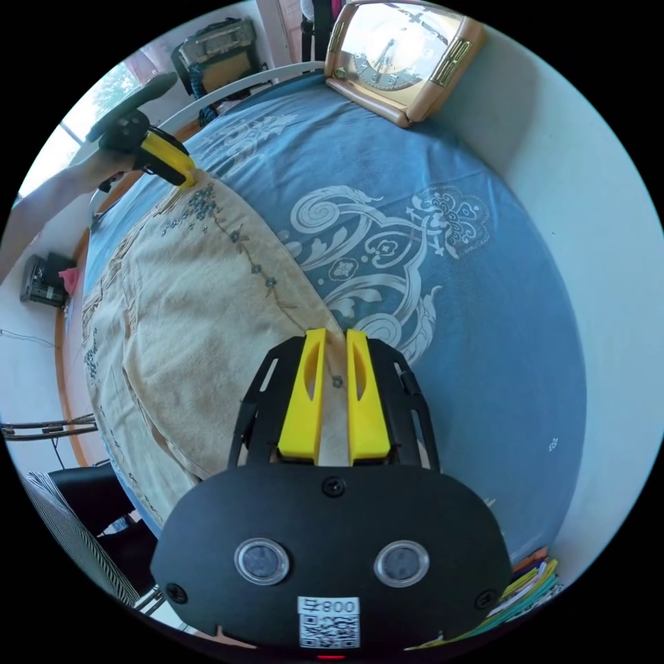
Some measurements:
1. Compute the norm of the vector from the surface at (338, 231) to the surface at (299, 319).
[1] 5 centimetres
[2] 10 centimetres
2
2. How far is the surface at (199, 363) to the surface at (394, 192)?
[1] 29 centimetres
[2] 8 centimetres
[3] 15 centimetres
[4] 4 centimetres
1
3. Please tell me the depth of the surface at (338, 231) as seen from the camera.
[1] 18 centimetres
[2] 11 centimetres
1
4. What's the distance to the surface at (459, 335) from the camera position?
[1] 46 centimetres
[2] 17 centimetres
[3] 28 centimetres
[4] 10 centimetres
2
